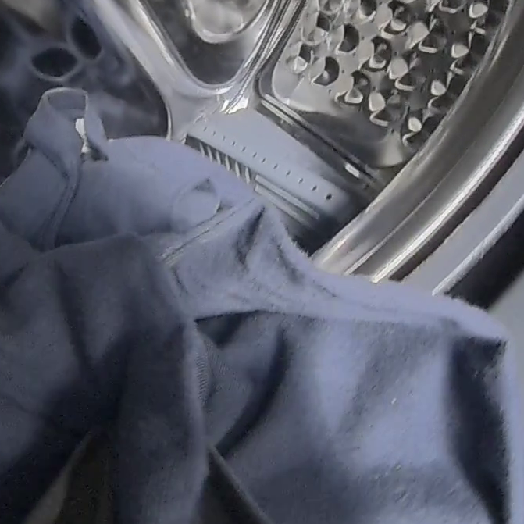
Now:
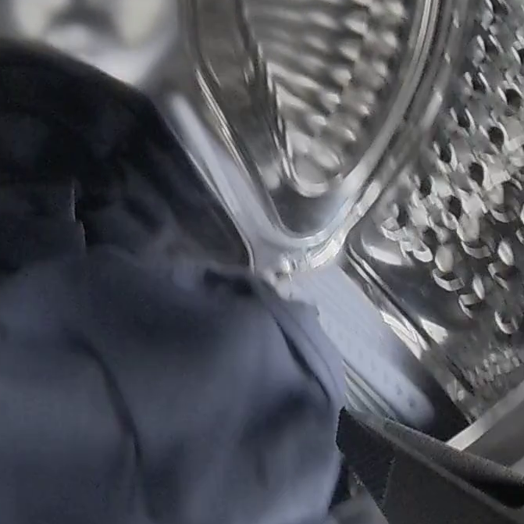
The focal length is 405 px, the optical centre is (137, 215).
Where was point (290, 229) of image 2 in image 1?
[202, 80]
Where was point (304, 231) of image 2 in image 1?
[215, 80]
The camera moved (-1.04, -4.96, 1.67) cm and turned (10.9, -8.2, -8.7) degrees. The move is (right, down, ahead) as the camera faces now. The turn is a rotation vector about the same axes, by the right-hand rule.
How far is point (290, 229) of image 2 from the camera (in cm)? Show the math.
In image 1: (202, 80)
Lens distortion: too large to triangulate
Depth ≈ 29.6 cm
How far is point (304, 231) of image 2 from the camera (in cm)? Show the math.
In image 1: (215, 80)
Lens distortion: too large to triangulate
Depth ≈ 30.3 cm
